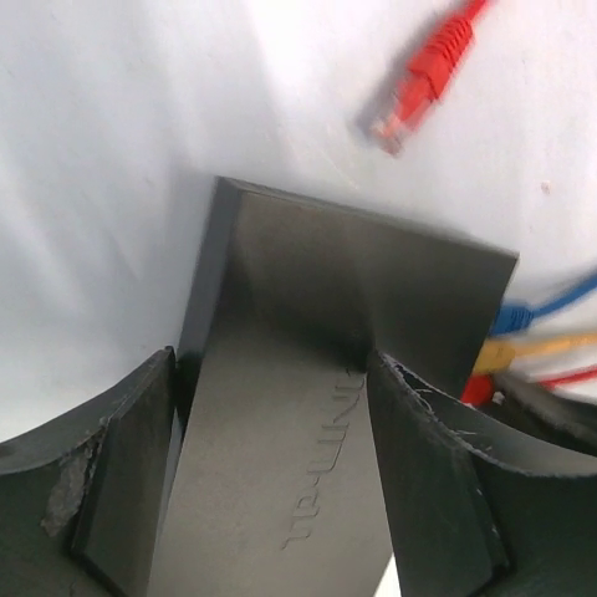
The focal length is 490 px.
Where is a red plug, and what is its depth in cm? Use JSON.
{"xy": [429, 69], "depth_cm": 14.0}
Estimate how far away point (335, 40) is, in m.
0.136
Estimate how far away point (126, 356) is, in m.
0.150
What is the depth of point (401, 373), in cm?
12.0
